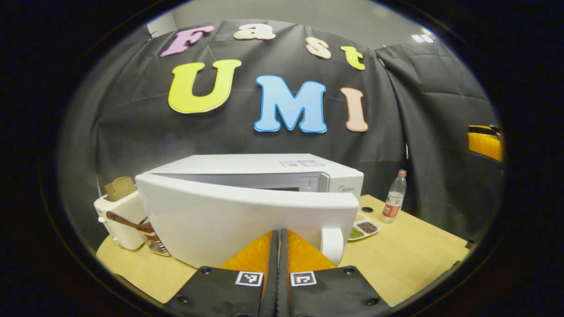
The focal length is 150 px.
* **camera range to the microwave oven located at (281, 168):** 281 millimetres
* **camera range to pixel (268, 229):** 136 millimetres
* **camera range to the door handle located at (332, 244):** 112 millimetres
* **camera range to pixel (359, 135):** 777 millimetres
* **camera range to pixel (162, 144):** 503 millimetres
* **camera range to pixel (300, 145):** 693 millimetres
